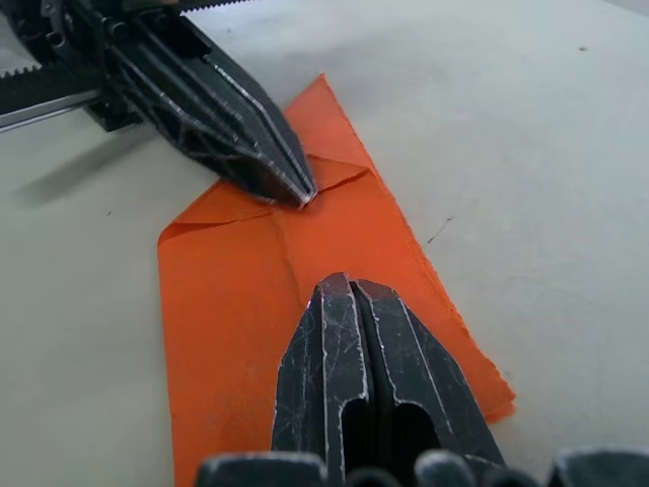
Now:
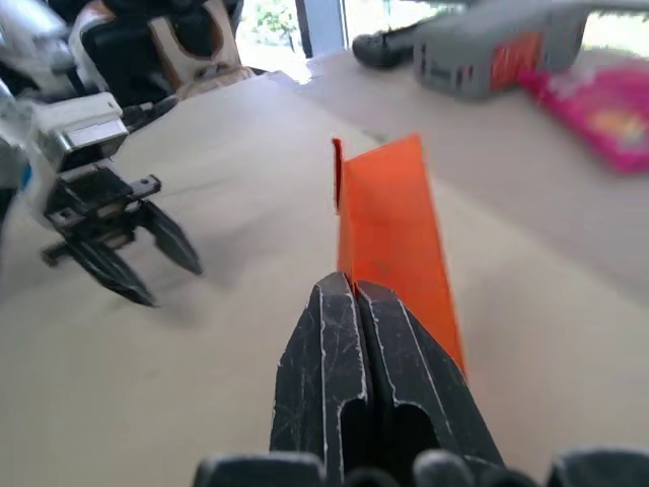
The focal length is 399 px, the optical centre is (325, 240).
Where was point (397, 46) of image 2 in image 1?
out of view
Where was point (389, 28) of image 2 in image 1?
out of view
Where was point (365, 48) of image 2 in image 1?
out of view
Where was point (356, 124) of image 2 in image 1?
out of view
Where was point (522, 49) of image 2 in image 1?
out of view
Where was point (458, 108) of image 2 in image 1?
out of view
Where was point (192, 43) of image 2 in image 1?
out of view
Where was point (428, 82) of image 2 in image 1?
out of view
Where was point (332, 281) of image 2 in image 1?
on the gripper
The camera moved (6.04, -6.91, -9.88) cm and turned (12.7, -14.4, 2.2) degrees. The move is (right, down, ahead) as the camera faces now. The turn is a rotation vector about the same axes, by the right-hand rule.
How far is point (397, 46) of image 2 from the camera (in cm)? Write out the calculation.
In image 1: out of view, so can't triangulate
Depth by eye: about 58.3 cm
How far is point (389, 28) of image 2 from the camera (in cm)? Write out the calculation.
In image 1: out of view, so can't triangulate
Depth by eye: about 59.2 cm
